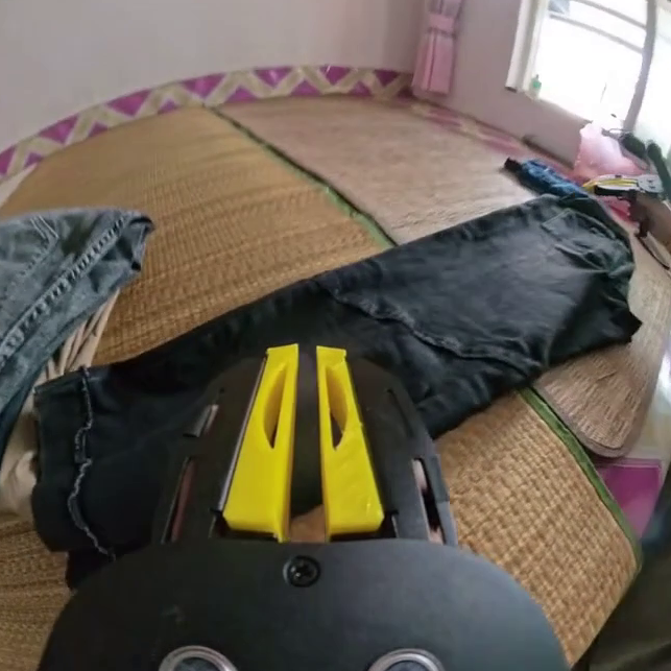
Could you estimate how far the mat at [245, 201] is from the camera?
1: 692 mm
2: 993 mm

1

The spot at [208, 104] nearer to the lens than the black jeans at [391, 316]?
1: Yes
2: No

2

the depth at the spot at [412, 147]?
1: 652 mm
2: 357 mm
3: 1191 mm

3

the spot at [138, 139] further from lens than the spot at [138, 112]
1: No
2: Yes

1

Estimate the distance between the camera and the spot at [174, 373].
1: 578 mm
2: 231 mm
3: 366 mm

3

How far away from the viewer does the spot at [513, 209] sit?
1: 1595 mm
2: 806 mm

2

